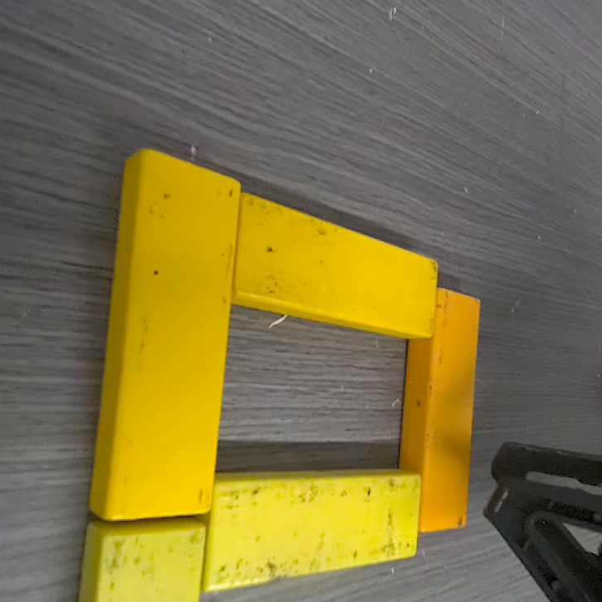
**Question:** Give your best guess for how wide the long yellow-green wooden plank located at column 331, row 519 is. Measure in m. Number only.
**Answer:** 0.031

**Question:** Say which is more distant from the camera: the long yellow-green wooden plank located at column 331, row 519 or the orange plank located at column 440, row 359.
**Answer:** orange plank

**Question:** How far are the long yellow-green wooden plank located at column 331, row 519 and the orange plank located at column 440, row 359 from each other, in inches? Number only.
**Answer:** 3.0

